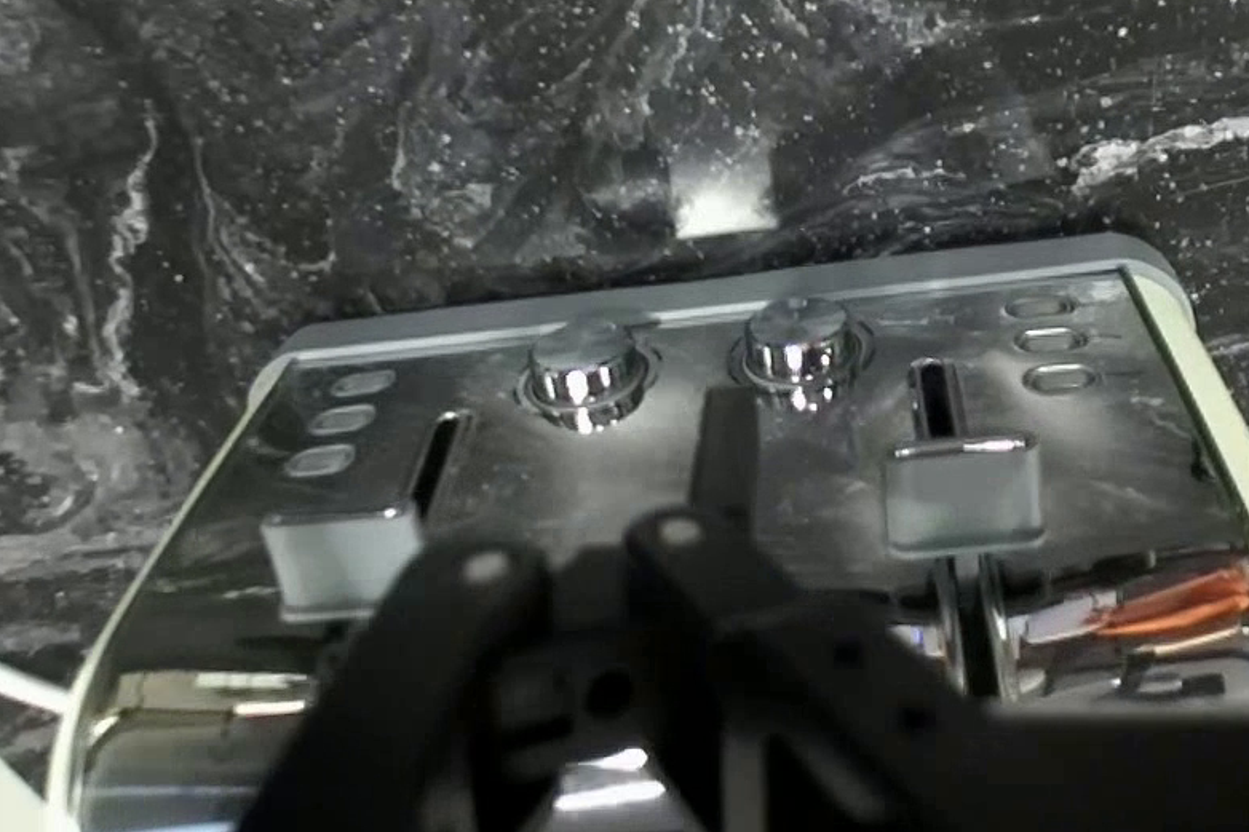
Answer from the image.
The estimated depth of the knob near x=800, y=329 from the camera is 11.3 inches.
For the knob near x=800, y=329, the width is 1.0 inches.
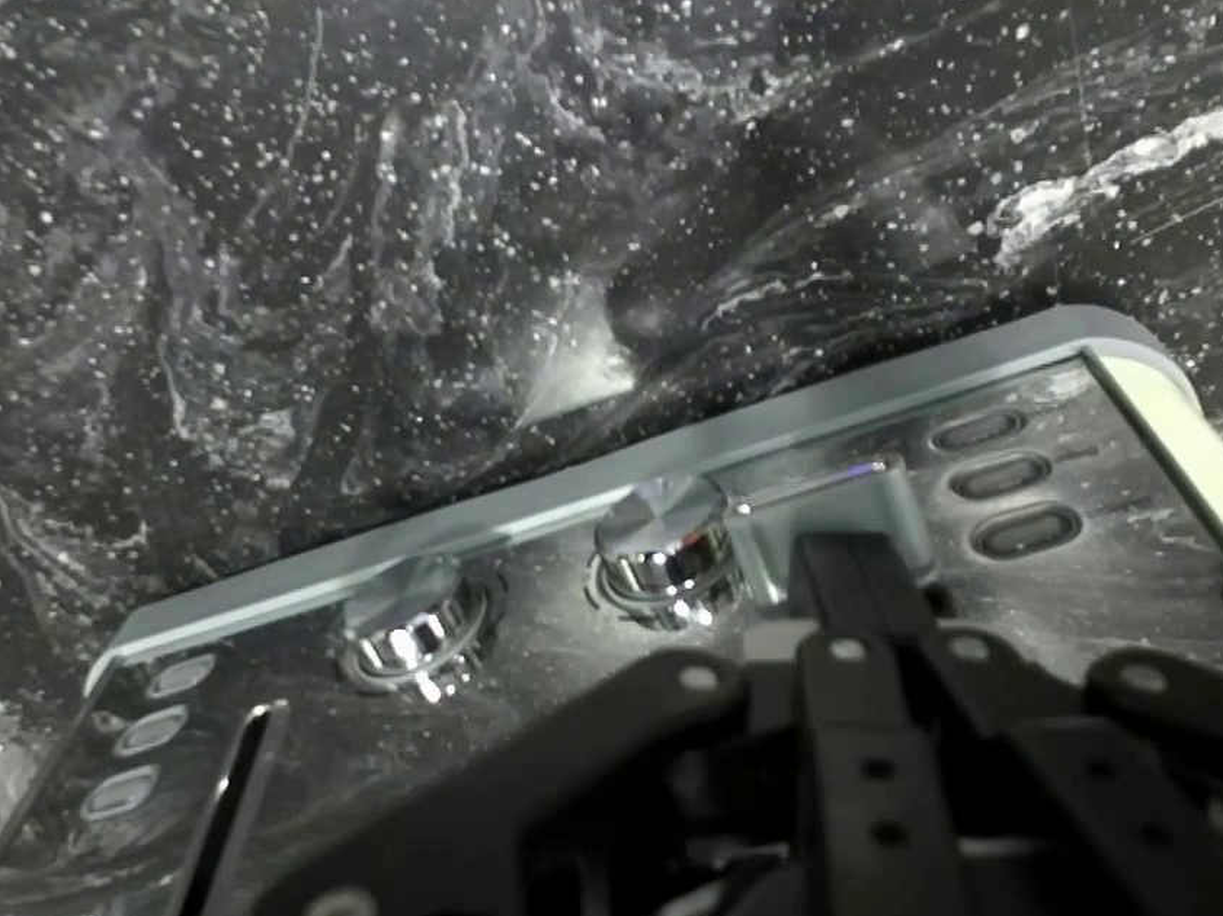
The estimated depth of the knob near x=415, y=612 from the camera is 8.1 inches.
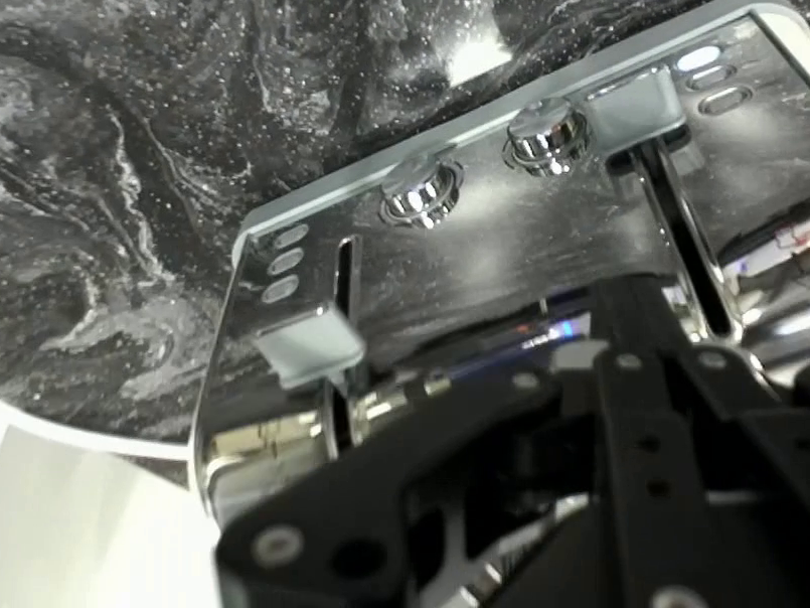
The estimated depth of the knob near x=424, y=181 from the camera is 10.9 inches.
